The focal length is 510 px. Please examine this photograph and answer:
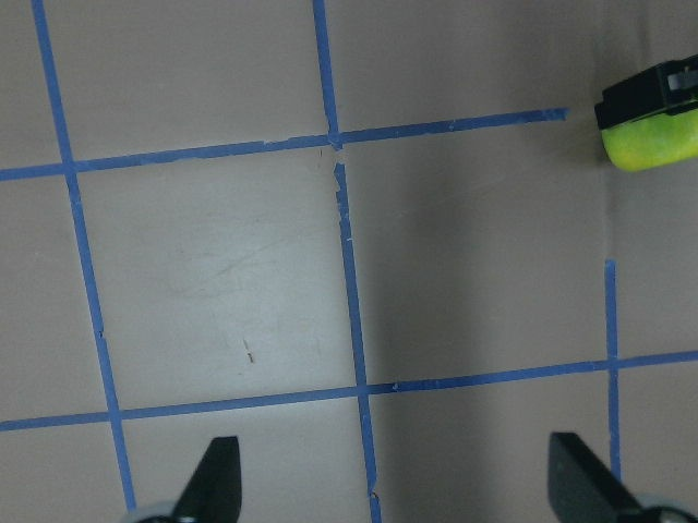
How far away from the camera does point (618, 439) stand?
1.629ft

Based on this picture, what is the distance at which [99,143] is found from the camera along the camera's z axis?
1.470 feet

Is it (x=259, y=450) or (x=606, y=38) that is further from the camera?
(x=259, y=450)

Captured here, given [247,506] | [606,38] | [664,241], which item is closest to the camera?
[606,38]

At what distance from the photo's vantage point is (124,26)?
1.417ft

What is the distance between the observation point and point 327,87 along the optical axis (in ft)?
1.45

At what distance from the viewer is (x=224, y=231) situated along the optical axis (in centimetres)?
46.1

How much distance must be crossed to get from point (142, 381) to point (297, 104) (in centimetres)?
29.9

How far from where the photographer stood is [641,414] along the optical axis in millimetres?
492

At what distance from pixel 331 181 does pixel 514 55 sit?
0.631 feet

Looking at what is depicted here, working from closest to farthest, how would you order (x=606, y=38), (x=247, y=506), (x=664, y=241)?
(x=606, y=38), (x=664, y=241), (x=247, y=506)

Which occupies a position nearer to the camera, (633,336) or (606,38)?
(606,38)

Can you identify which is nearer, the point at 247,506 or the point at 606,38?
the point at 606,38

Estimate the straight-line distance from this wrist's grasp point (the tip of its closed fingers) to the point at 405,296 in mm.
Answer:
315

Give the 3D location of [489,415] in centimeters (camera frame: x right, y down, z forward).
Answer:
(13.3, 14.8, 49.2)

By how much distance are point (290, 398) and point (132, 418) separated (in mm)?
155

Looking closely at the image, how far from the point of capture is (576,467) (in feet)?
0.41

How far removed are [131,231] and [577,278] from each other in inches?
16.24

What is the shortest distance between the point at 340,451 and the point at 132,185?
0.32 m

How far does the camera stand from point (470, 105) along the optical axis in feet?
1.46

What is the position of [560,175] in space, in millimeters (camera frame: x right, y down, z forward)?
(187, -79, 454)

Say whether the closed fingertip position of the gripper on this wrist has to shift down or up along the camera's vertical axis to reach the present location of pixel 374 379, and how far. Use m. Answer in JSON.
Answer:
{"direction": "down", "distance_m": 0.054}

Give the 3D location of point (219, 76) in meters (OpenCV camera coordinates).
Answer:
(-0.115, -0.162, 0.439)

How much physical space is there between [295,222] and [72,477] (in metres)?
0.34

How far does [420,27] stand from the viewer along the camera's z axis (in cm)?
43.3

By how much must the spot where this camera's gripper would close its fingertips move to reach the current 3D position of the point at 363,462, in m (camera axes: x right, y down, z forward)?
(-0.001, 0.139, 0.339)

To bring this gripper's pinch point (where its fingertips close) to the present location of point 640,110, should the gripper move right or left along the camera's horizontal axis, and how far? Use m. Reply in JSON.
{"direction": "right", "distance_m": 0.189}
